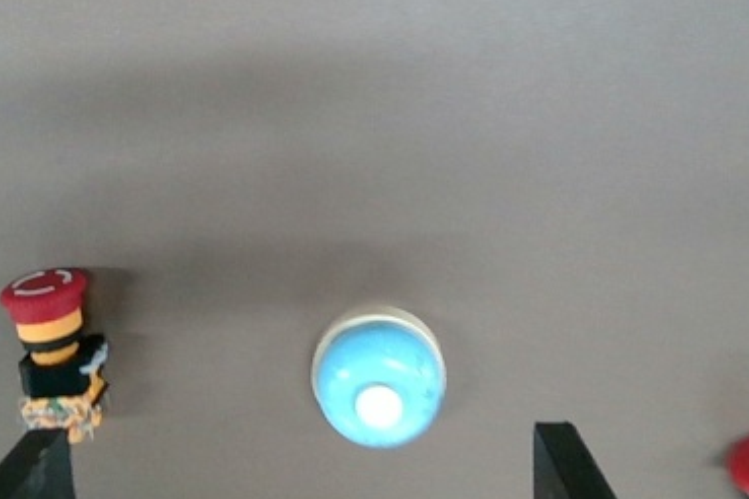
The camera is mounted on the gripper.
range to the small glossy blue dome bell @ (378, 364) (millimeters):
356
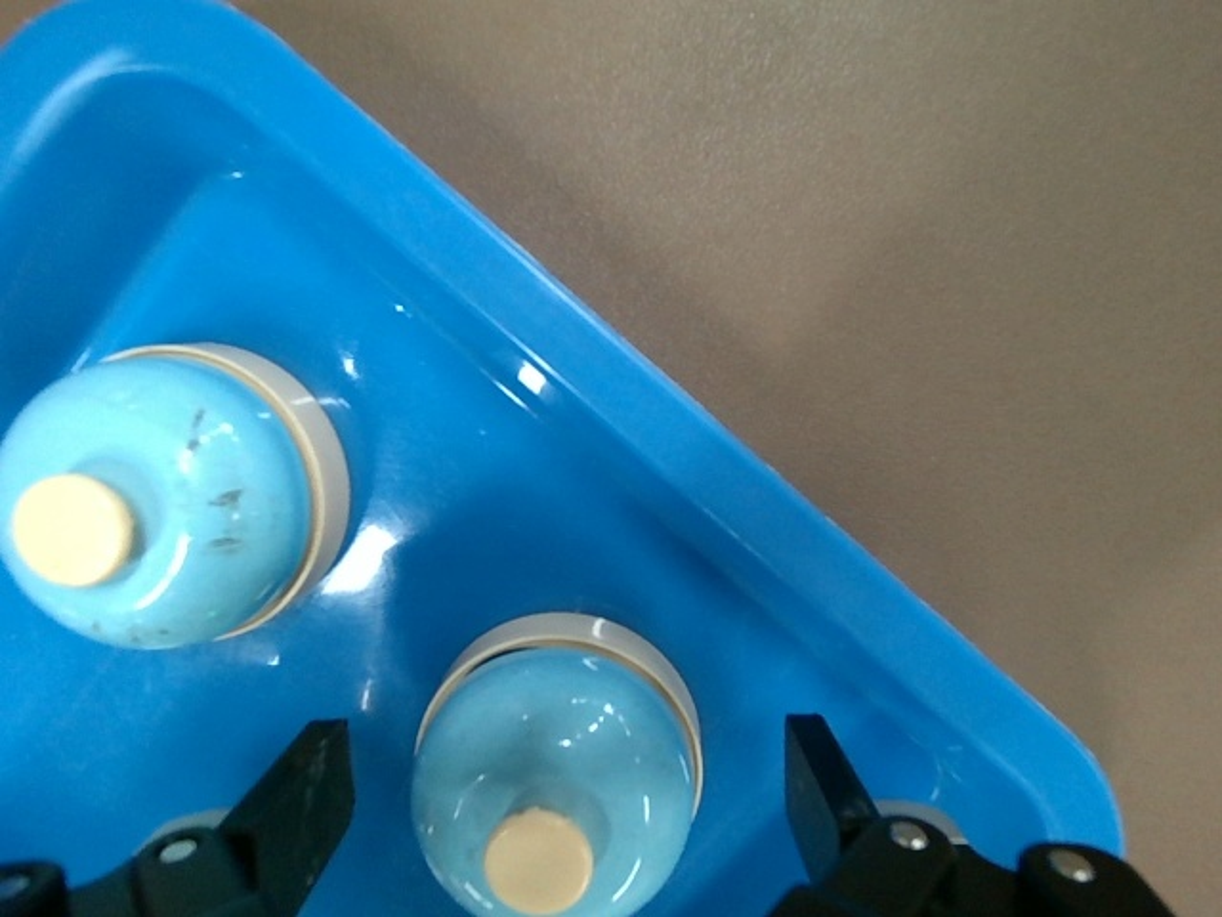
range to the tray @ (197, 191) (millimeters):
157
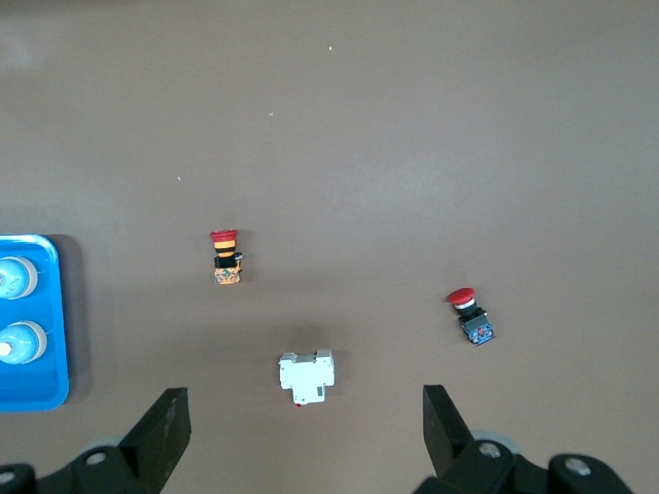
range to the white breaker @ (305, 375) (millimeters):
573
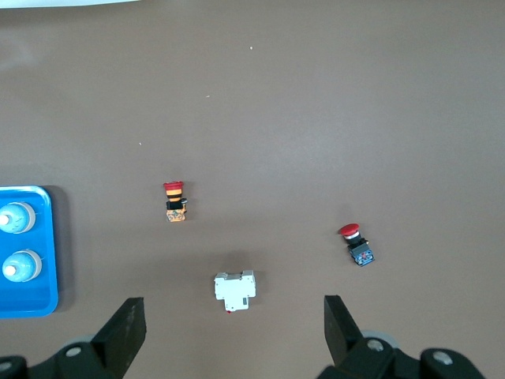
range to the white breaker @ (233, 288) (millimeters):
590
